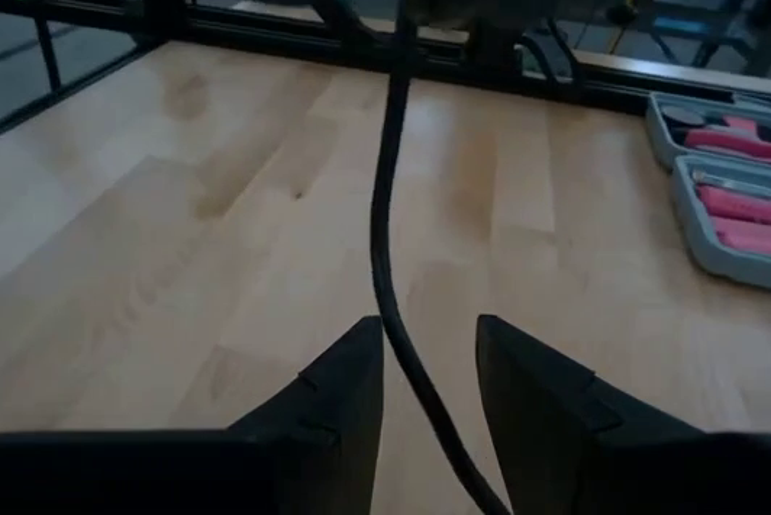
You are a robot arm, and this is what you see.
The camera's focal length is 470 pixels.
<question>Could you tell me how far to the left or right the tool case at column 761, row 215 is from the fingers? Reply in plain English.</question>
<answer>24.5 centimeters right, roughly.</answer>
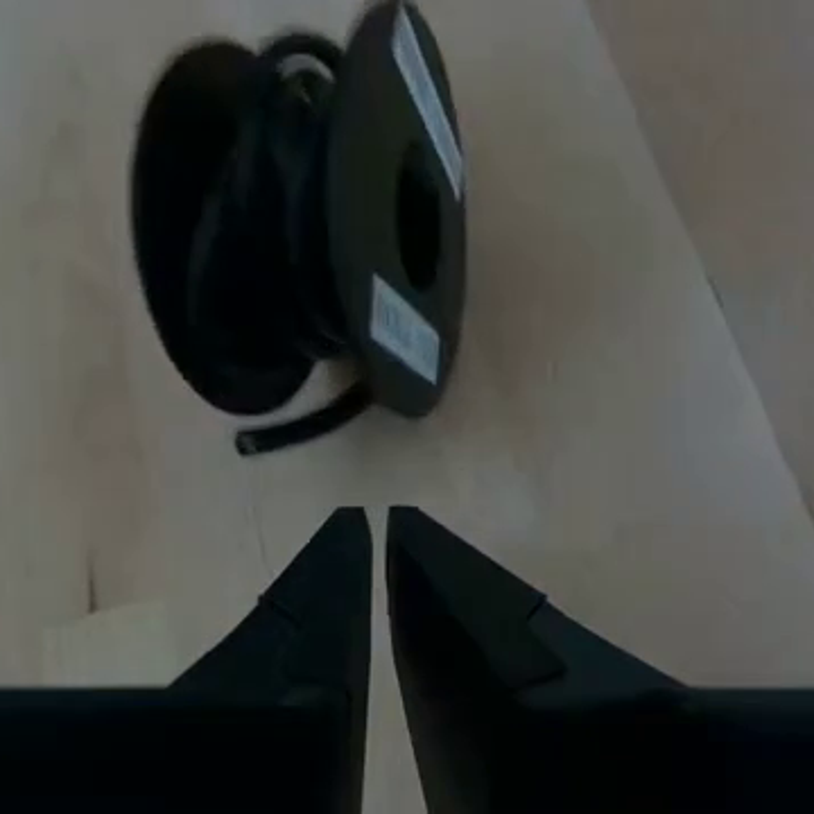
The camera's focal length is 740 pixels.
<question>Could you tell me how far to the left or right the labelled disc at column 392, row 159 is from the fingers? Reply in plain English.</question>
<answer>0.1 centimeters right, roughly.</answer>
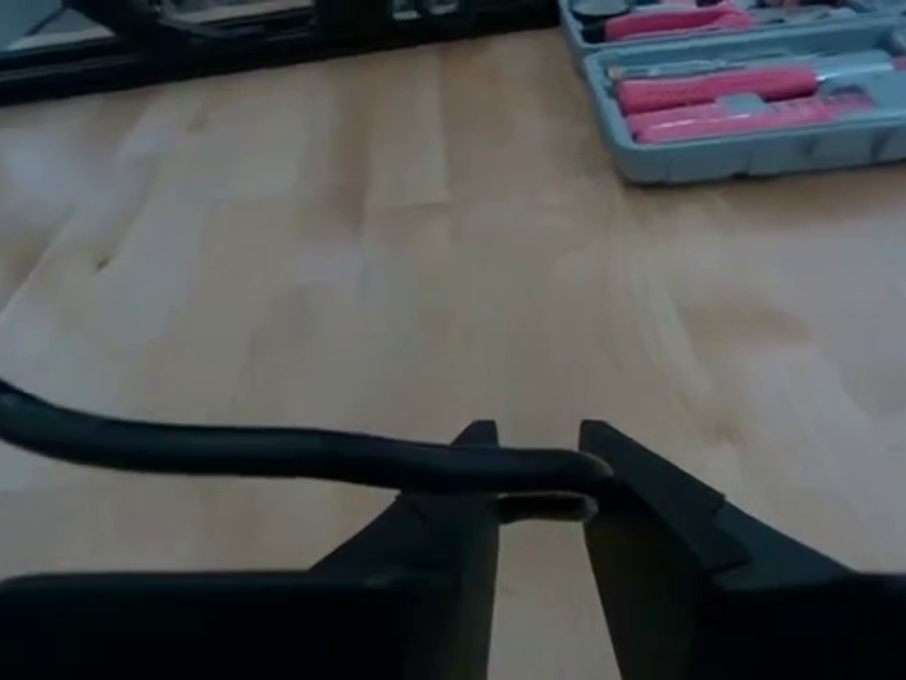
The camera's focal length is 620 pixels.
<question>Could you tell me how far to the left or right the tool case at column 869, row 91 is from the fingers? Reply in plain English.</question>
<answer>18.6 centimeters right, roughly.</answer>
